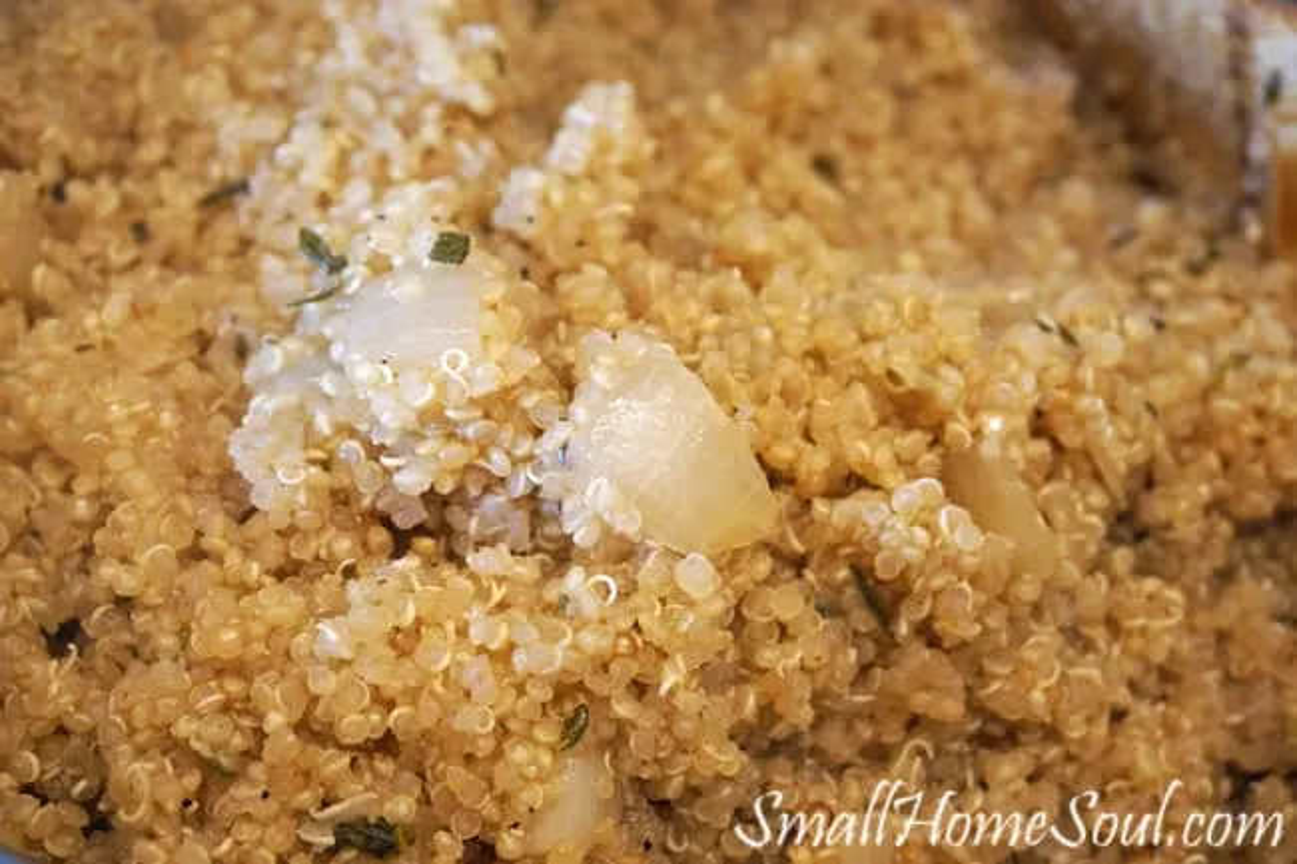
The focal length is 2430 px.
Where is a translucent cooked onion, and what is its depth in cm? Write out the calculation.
Pixel: (669, 451)
Opposite edges: (593, 364), (751, 541)
Apparent size = sqrt((751 - 593)**2 + (541 - 364)**2) = 237 px
Real size ~ 1.3 cm
Depth = focal length * real size / apparent size = 2430 * 1.3 / 237 = 13.3 cm
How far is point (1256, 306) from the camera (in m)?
0.16
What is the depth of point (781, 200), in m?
0.16
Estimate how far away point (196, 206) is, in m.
0.15
